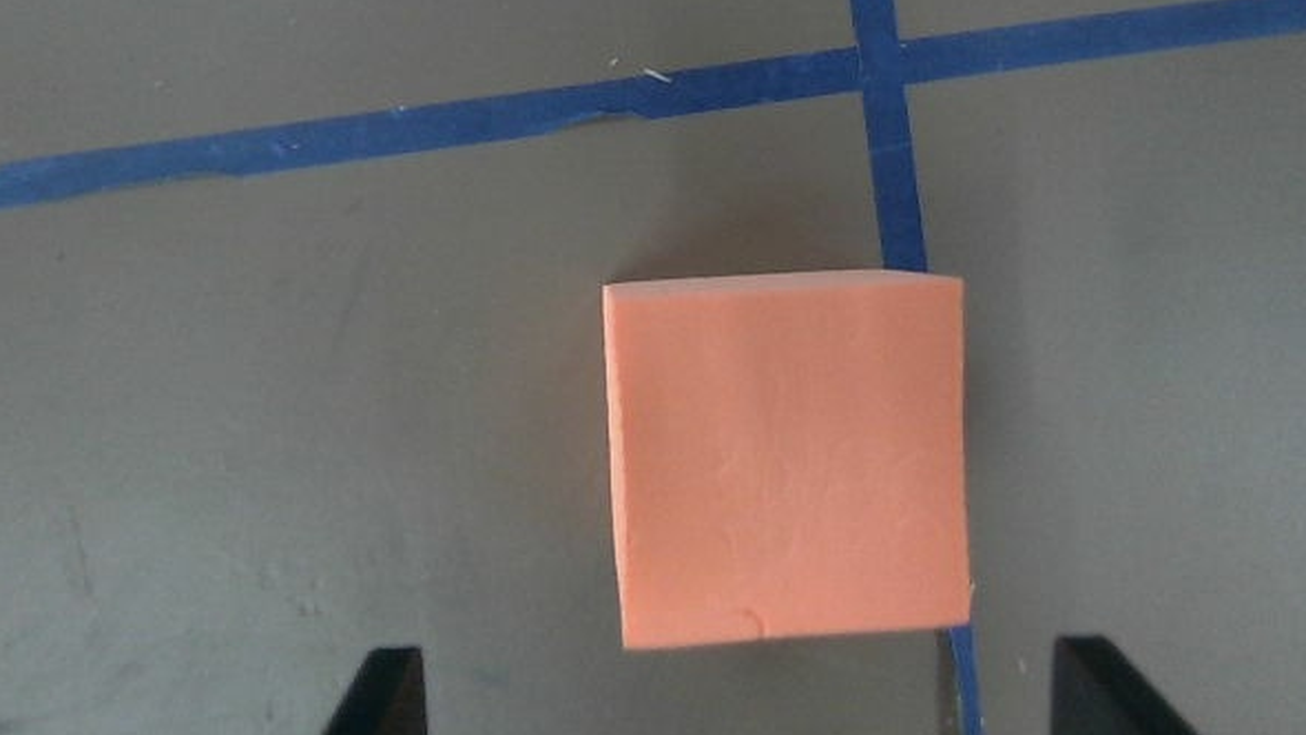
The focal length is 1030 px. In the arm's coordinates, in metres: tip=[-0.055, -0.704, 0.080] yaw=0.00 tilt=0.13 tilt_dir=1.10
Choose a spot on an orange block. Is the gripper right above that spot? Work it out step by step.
Orange block: at (786, 404)
Where the gripper would land: (722, 636)
Gap right in the image ≈ 0.011 m
Gap up in the image ≈ 0.039 m
Image right, in the arm's axes = (cos(yaw), sin(yaw)) = (cos(0.00), sin(0.00)) = (1.000, 0.000)
Image up, in the arm's axes = (-sin(yaw), cos(yaw)) = (0.000, 1.000)
Move = gap right × image right + gap up × image up = 0.011 × (1.000, 0.000) + 0.039 × (0.000, 1.000) = (0.011, 0.039) m
Target = tip + move = (-0.055, -0.704) + (0.011, 0.039) = (-0.044, -0.665) m
Distance to move = √(0.011² + 0.039²) = 0.041 m
Lined up (within 0.02 m)? 0.041 ≥ 0.02, so no
